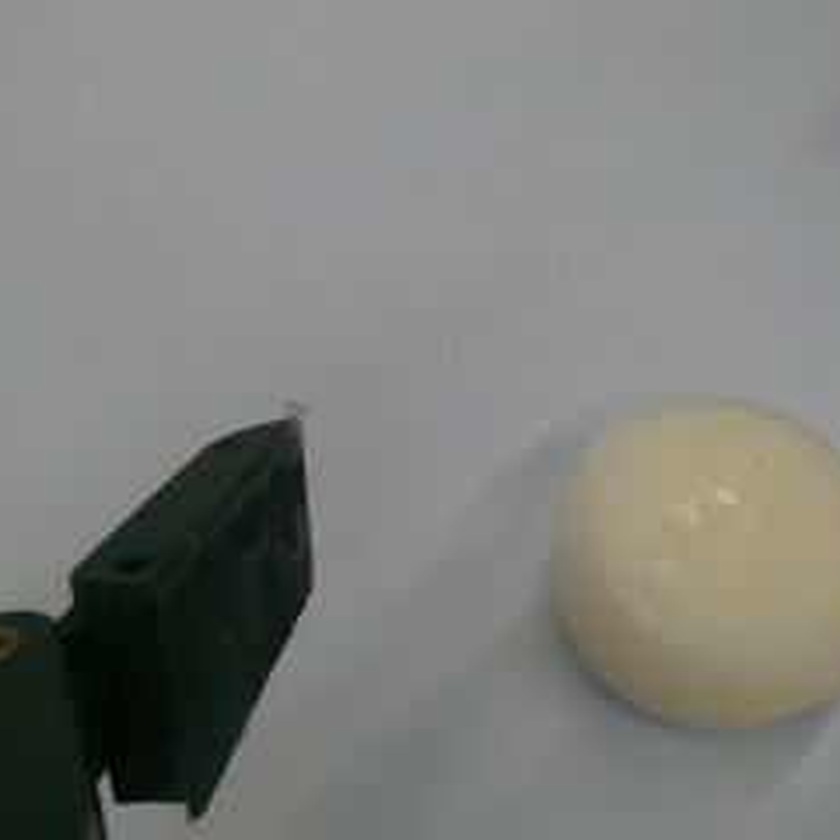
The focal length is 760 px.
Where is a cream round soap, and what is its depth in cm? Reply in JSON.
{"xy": [715, 558], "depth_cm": 13.9}
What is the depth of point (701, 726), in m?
0.143
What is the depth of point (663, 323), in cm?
22.3
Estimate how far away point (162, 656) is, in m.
0.065
